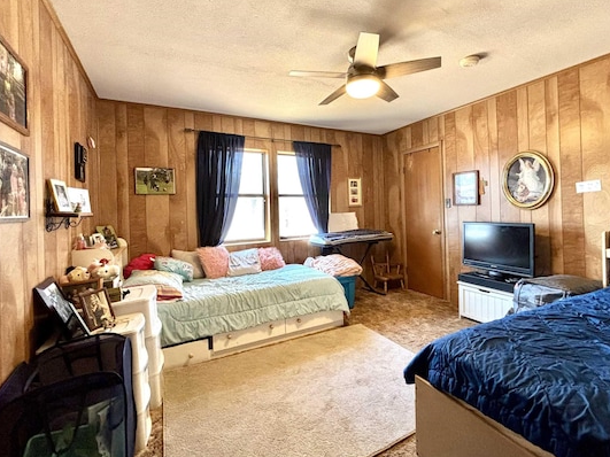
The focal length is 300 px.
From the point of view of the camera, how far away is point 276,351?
9.66ft

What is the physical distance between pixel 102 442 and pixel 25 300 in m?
0.77

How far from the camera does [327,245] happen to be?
432cm

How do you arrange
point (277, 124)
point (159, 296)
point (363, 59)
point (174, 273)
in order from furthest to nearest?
1. point (277, 124)
2. point (174, 273)
3. point (159, 296)
4. point (363, 59)

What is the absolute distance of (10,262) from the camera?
4.56 feet

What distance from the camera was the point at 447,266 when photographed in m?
4.12

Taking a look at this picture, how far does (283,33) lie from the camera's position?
2.09 m

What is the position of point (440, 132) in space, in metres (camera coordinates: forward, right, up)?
(4.03, 1.89, 1.34)

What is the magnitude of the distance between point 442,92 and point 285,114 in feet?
6.35

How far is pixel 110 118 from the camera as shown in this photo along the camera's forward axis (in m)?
3.47

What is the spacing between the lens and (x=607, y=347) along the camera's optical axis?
135 centimetres

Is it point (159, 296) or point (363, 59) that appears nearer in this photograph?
point (363, 59)

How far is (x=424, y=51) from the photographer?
230cm

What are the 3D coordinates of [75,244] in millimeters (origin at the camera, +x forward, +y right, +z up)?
(2419, -1742, -108)

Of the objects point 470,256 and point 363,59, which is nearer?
point 363,59

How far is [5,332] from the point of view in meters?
1.33

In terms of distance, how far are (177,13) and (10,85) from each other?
102 centimetres

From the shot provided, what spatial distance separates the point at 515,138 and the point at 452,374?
2.93m

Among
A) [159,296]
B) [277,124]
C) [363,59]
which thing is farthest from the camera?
[277,124]

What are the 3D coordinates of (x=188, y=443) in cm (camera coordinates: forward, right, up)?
(186, -66, -123)

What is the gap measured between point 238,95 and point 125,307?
7.76 ft

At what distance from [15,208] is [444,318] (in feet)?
12.6

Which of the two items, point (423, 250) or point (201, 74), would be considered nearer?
point (201, 74)
